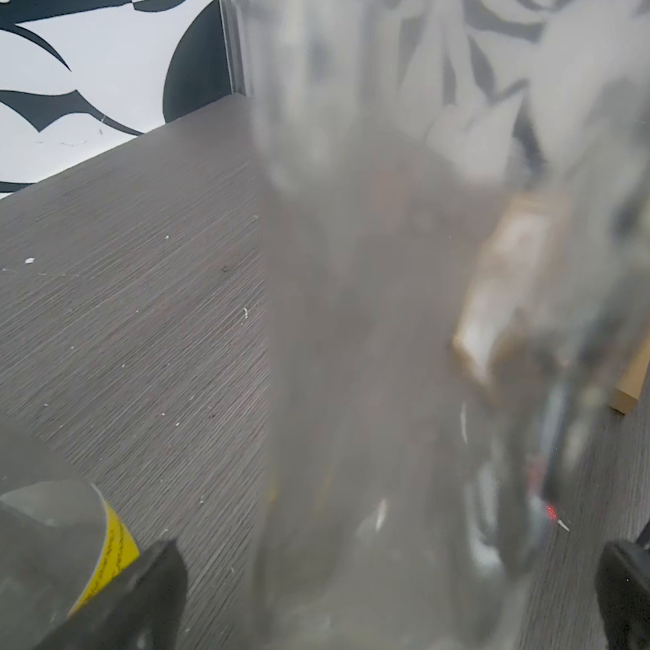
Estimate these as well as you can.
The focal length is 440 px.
Straight-line range from the fingertips to the label located at <109, 557>: 12.0 cm.
